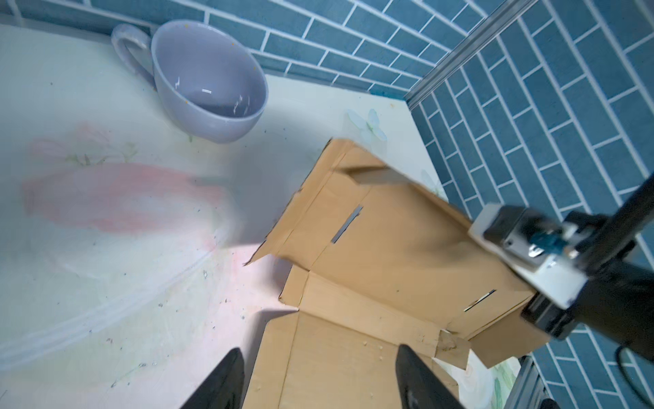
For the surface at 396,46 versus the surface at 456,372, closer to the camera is the surface at 456,372.
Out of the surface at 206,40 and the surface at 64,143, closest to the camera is the surface at 64,143.
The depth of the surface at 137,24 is 0.302 m.
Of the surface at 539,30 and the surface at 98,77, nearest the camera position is the surface at 98,77.
